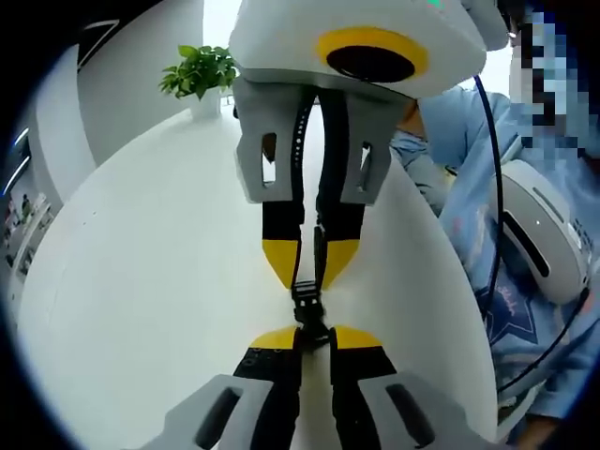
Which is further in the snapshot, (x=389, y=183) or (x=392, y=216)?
(x=389, y=183)

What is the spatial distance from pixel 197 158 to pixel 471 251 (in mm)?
474

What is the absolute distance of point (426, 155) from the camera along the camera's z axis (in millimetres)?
762

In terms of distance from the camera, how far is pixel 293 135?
0.279ft

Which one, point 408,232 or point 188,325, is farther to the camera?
point 408,232

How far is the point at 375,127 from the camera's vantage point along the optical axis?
0.085m

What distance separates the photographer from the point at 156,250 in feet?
0.558

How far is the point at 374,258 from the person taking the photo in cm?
16.9

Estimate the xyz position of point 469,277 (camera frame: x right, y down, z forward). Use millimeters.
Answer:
(196, 52, 182)

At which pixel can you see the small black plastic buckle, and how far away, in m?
[307, 307], 0.133 m

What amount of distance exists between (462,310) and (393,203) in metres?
0.146

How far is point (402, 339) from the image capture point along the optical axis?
11.8cm

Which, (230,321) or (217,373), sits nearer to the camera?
(217,373)

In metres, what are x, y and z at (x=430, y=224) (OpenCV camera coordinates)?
(0.141, -0.013, 0.200)

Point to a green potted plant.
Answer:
(197, 75)

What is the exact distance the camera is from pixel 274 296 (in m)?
0.144

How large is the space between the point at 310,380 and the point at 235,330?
0.205ft

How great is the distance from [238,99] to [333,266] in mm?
110

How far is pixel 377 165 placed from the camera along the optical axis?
9.8cm
